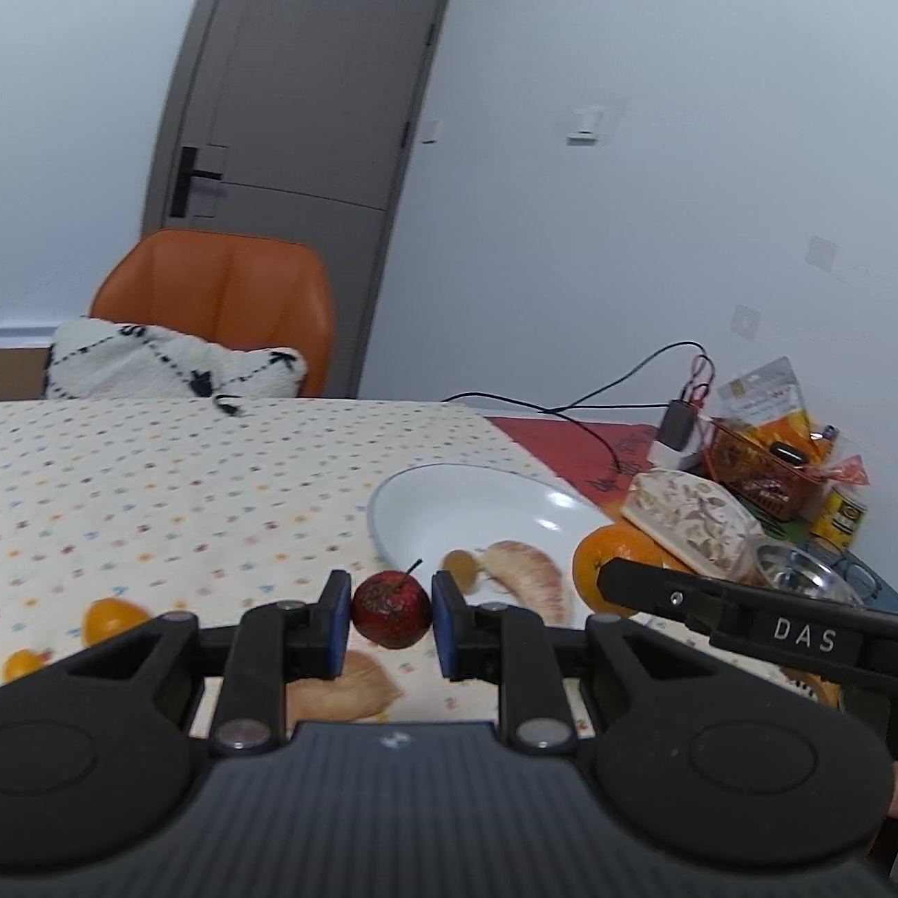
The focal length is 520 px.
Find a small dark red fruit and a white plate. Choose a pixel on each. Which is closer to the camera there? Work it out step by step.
Small dark red fruit: pixel (390, 608), depth: about 13.3 cm
White plate: pixel (470, 498), depth: about 39.9 cm
Compare the depths: 13.3 < 39.9
Closer: small dark red fruit
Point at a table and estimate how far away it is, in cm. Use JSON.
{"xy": [55, 498], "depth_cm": 30.6}
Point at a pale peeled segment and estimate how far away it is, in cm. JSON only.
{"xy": [528, 574], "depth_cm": 32.1}
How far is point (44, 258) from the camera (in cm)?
123.1
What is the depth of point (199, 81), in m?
1.18
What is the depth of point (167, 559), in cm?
28.8
